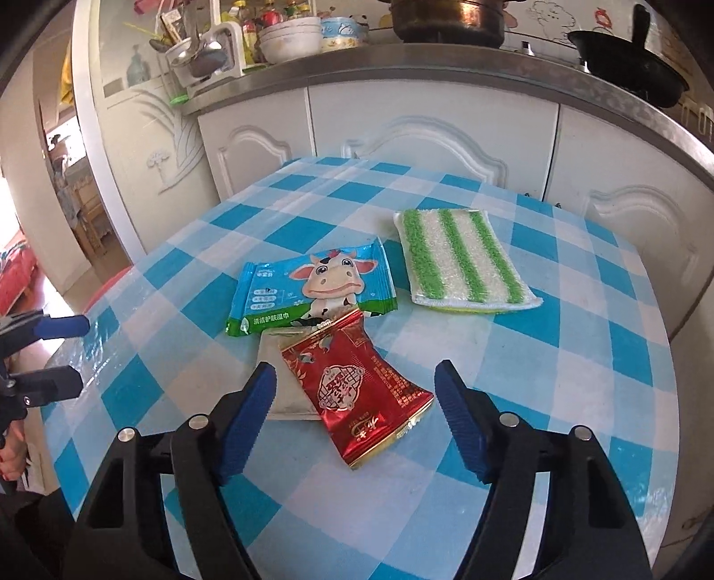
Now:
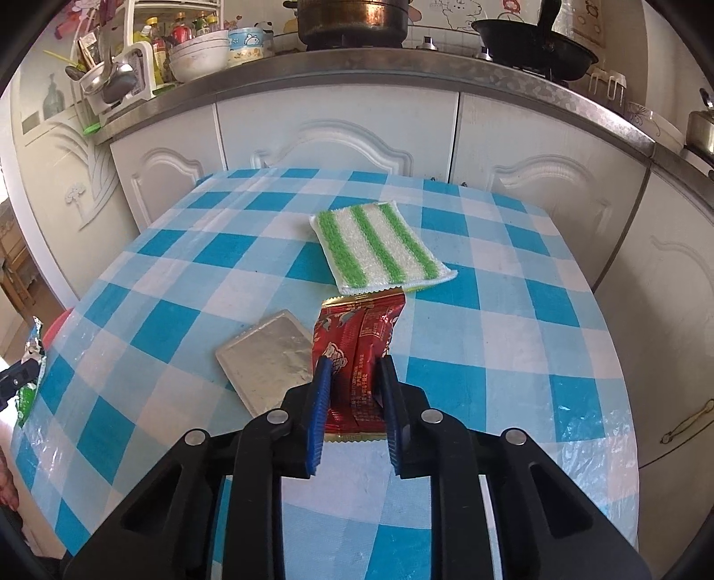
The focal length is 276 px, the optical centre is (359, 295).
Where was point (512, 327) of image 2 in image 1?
[588, 374]
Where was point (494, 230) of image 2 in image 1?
[584, 261]
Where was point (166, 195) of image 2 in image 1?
[252, 172]
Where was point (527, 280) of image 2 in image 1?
[610, 322]
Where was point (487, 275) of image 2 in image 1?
[571, 309]
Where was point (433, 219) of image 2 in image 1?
[523, 237]
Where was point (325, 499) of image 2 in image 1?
[335, 521]
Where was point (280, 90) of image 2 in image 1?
[374, 81]
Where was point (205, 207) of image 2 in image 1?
[288, 188]
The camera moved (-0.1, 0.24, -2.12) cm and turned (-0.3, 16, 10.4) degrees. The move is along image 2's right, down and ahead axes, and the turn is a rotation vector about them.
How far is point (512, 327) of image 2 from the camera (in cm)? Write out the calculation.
Same point in image 1: (588, 374)
Lens distortion: too large to triangulate
Depth: about 20.2 cm
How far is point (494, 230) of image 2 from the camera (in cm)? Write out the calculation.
Same point in image 1: (584, 261)
Lens distortion: too large to triangulate
Depth: about 30.7 cm
